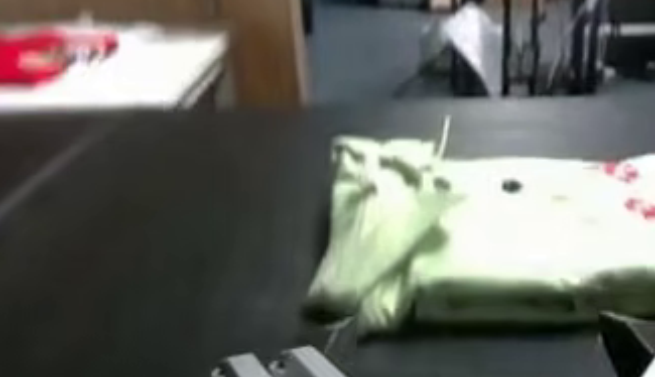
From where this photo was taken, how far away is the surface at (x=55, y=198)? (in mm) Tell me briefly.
Looking through the camera, the surface at (x=55, y=198) is about 564 mm away.
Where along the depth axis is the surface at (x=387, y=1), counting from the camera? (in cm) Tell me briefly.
The surface at (x=387, y=1) has a depth from the camera of 658.1 cm.
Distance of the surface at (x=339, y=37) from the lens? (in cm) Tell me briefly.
The estimated depth of the surface at (x=339, y=37) from the camera is 526.0 cm.
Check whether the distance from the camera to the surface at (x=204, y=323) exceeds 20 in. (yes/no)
No
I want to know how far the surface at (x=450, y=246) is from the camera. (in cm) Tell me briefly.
The camera is separated from the surface at (x=450, y=246) by 36.9 cm.
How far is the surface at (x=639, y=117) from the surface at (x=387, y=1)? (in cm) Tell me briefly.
The 3D distance between the surface at (x=639, y=117) and the surface at (x=387, y=1) comes to 620.5 cm.
